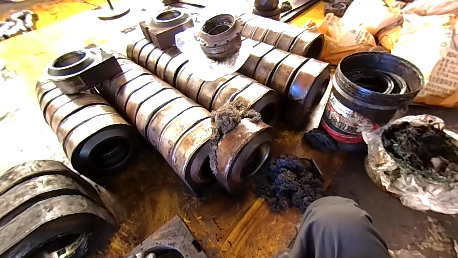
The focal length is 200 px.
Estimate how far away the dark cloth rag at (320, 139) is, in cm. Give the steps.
Opposite edges: (308, 131), (333, 152)
Physical span ≈ 16.4 cm
Span in the image = √((333 - 308)² + (152 - 131)²) = 33 px
Distance from the camera = focal length × physical span / span in the image = 200 × 16.4 / 33 = 99.4 cm
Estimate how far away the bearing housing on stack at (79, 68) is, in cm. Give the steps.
Opposite edges: (54, 84), (113, 55)
Physical span ≈ 36.6 cm
Span in the image = √((113 - 54)² + (84 - 55)²) = 66 px
Distance from the camera = focal length × physical span / span in the image = 200 × 36.6 / 66 = 110.9 cm
